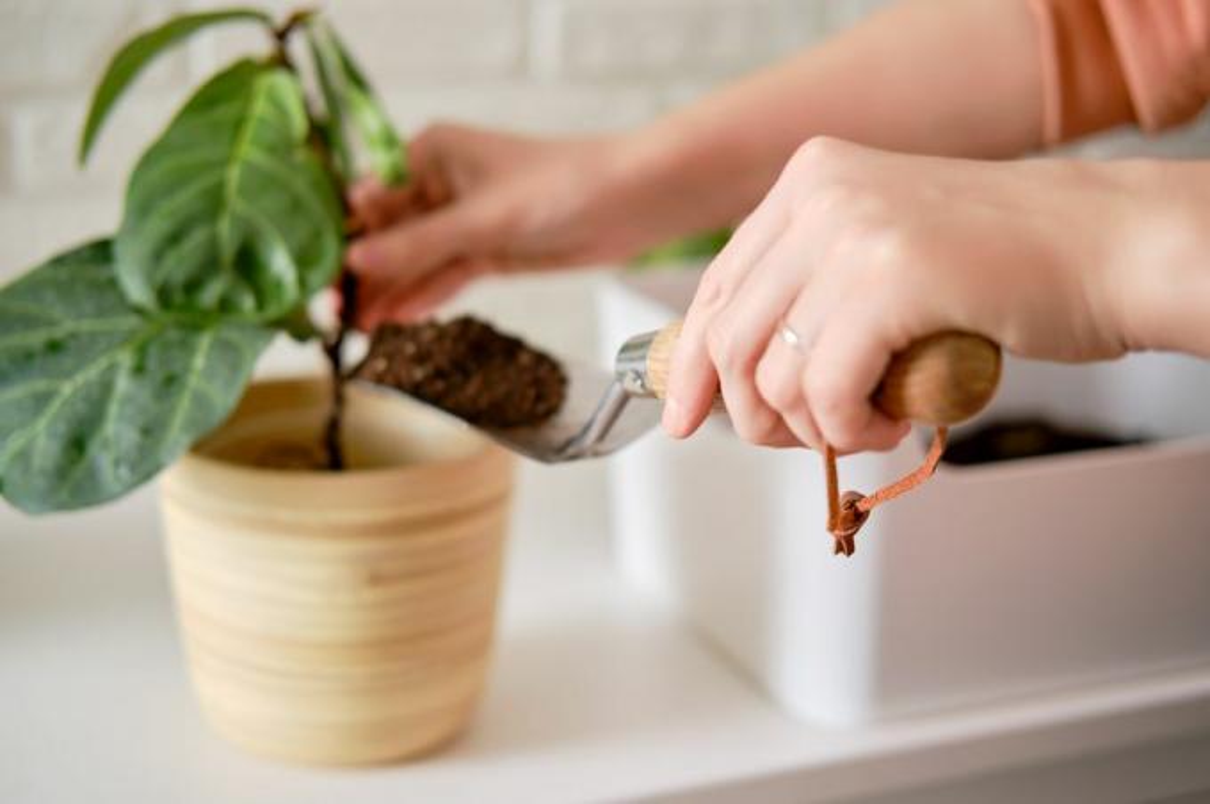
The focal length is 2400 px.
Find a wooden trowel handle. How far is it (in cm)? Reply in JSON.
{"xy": [906, 381], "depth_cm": 70.0}
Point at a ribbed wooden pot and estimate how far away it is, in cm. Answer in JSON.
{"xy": [337, 577], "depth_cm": 91.2}
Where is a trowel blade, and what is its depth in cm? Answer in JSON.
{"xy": [575, 418], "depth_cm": 93.0}
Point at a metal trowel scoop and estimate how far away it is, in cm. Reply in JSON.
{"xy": [646, 365], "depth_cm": 79.3}
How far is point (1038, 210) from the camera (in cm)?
72.0
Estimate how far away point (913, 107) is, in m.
1.078
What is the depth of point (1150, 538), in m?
1.004
